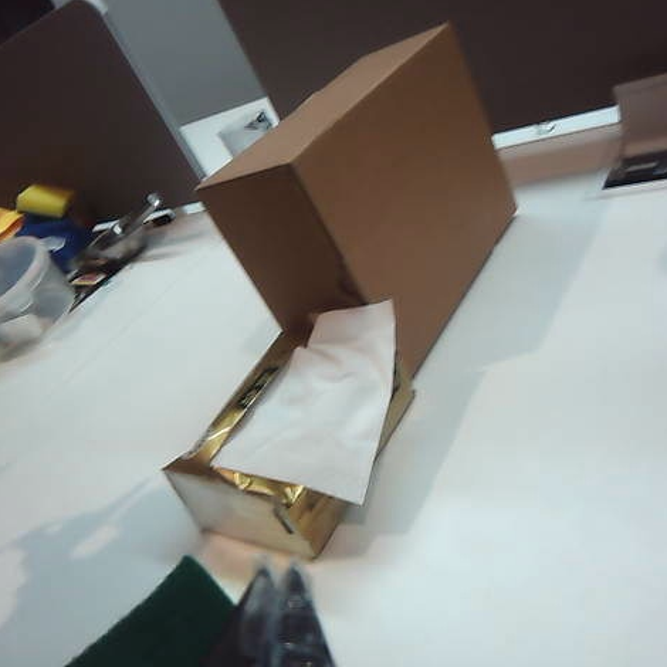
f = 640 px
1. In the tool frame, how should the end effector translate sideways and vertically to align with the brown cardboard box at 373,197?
2.2cm to the right, 6.4cm down.
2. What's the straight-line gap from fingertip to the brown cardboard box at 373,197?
33.7cm.
